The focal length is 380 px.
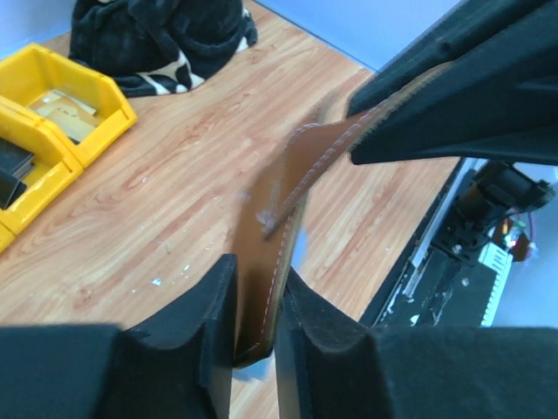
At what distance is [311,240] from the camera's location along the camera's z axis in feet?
1.772

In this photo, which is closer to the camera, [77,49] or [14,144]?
[14,144]

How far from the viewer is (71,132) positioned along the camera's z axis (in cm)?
52.8

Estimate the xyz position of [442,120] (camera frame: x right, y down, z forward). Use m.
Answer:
(0.037, -0.020, 0.088)

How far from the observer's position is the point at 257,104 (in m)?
0.674

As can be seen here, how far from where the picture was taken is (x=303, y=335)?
0.074 m

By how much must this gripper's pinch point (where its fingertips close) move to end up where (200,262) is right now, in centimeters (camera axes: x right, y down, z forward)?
(-9.2, 4.8, 33.4)

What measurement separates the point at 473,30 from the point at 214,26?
2.143 ft

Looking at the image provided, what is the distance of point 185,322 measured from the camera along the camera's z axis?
0.081m

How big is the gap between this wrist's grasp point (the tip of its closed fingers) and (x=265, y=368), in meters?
0.324

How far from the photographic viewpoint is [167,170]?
55.0 centimetres

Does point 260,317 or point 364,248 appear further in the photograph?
point 364,248

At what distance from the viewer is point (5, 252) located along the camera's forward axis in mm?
429

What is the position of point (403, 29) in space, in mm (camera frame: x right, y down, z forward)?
(260, -379, 811)

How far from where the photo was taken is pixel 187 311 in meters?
0.089

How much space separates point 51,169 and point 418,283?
51.6 centimetres

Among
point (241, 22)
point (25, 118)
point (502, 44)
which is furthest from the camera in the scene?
point (241, 22)

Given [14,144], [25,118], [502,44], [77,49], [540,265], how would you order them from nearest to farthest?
[502,44]
[25,118]
[14,144]
[77,49]
[540,265]

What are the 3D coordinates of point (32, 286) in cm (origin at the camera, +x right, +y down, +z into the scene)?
(-28.7, 9.0, 41.6)

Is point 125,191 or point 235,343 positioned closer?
point 235,343

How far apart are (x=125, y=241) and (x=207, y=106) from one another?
0.285 m

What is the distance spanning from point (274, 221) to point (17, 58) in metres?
0.579

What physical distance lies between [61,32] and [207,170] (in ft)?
1.373

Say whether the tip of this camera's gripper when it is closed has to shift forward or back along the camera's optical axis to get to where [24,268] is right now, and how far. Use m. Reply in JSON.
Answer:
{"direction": "forward", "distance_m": 0.276}

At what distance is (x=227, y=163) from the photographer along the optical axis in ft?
1.912

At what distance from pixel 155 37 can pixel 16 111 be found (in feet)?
0.732

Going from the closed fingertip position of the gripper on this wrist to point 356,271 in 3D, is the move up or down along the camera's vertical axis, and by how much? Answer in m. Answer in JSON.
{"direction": "down", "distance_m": 0.066}
